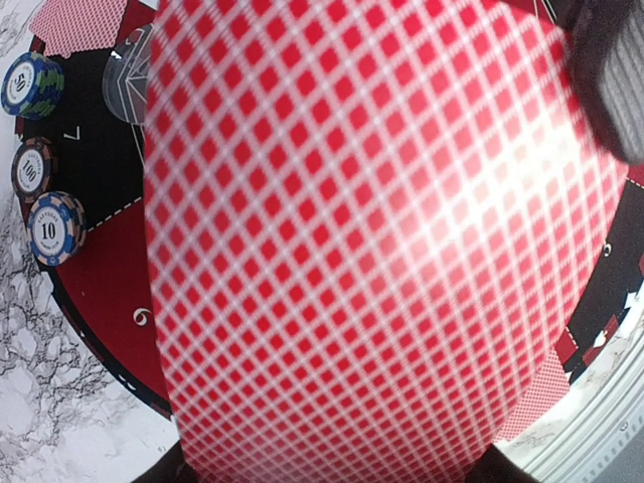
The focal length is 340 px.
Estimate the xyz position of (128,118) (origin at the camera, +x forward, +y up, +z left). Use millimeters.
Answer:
(152, 70, 107)

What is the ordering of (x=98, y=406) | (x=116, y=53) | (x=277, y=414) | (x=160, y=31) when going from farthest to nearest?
(x=98, y=406) > (x=116, y=53) > (x=277, y=414) > (x=160, y=31)

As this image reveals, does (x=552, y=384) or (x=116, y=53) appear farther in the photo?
(x=552, y=384)

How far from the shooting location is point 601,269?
0.184 metres

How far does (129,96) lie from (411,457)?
19.8 centimetres

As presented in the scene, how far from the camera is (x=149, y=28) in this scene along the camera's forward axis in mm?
144

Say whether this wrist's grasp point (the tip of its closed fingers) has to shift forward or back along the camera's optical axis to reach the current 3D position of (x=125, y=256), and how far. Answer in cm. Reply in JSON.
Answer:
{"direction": "forward", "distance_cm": 7.7}

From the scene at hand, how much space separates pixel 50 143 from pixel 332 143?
0.703 feet

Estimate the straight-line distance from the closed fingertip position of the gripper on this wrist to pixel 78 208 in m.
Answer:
0.177

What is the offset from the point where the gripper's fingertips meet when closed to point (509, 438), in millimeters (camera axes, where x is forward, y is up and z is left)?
(107, -87, -133)

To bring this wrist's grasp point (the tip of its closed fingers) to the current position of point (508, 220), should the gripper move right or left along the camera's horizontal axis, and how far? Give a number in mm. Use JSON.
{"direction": "right", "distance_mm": 22}

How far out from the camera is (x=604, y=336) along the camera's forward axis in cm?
19.2

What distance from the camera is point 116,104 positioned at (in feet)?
0.491

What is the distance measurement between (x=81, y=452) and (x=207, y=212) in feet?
0.974

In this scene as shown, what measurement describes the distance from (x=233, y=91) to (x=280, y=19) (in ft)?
0.033

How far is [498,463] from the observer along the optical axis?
5.6 centimetres

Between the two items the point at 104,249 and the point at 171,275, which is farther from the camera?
the point at 104,249

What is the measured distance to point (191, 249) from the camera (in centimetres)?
4.3

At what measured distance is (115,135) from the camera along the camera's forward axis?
0.159 metres

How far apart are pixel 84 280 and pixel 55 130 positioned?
0.096 m

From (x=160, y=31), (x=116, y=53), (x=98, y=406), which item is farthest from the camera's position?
(x=98, y=406)

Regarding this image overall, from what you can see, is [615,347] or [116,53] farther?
[615,347]

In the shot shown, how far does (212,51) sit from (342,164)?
2.1 cm

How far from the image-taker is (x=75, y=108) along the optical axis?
0.155 metres

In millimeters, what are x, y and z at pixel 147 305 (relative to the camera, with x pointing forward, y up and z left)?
(175, -33, 104)

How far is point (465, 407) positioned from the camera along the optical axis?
0.052 m

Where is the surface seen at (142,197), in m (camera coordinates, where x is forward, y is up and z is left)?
(0.166, 0.028, 0.102)
